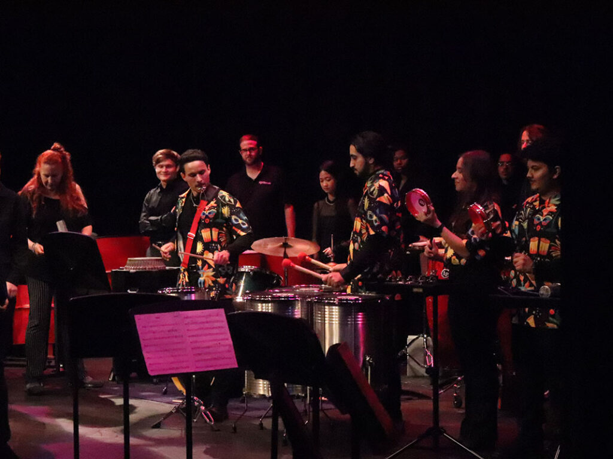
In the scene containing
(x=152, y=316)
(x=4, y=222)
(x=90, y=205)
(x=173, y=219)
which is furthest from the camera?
(x=90, y=205)

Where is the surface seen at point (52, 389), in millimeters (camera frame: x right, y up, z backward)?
(-1979, -1255, -12719)

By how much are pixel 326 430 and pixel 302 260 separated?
3.54 m

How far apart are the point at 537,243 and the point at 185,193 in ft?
12.8

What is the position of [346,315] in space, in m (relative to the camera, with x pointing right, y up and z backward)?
(0.23, -0.49, -9.23)

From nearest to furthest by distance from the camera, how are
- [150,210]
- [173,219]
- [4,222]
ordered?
[4,222] → [173,219] → [150,210]

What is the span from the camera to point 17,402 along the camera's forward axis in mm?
11930

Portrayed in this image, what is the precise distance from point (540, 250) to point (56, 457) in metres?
2.99

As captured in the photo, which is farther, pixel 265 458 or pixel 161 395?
pixel 161 395

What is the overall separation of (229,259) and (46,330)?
2.32 meters

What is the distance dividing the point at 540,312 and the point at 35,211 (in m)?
5.71

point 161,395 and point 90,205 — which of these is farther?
point 90,205

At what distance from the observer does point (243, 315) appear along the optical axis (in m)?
6.80

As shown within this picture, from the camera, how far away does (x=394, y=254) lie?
975cm

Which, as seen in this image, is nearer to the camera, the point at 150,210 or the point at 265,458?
the point at 265,458

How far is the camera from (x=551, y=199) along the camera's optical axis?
797 cm

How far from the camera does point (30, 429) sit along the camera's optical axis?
10.3 meters

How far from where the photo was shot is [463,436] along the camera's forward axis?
918cm

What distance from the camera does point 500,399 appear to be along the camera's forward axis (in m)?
11.4

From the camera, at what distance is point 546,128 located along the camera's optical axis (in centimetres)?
1062

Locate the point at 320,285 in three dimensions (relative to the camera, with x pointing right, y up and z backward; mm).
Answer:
(95, -382, -11000)

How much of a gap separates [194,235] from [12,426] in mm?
1751

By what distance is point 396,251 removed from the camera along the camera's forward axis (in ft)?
32.1
